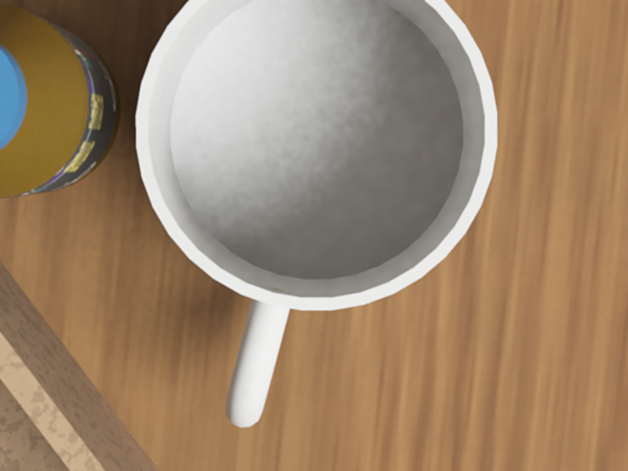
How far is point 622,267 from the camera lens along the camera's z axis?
62.4 cm

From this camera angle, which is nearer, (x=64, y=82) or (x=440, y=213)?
(x=64, y=82)

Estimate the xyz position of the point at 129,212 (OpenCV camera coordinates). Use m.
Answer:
(-0.054, -0.007, 0.624)

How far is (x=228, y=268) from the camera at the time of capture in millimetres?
552

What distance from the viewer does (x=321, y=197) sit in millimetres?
620

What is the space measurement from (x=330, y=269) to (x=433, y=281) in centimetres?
3.0

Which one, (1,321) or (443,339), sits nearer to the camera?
(1,321)

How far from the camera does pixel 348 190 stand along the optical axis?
2.033 ft

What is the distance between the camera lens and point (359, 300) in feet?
1.768

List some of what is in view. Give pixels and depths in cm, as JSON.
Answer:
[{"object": "mug", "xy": [313, 154], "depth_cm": 61.9}]

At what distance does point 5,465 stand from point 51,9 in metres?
0.133

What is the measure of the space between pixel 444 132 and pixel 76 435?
14.5 cm

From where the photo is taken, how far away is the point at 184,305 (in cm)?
62.5

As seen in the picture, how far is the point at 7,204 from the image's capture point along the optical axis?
624 mm

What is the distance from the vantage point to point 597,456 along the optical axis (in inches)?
24.66

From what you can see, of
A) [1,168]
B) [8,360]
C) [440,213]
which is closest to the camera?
[1,168]

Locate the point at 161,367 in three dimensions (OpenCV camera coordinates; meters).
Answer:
(-0.045, 0.039, 0.626)

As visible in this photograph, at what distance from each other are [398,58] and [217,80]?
0.173ft
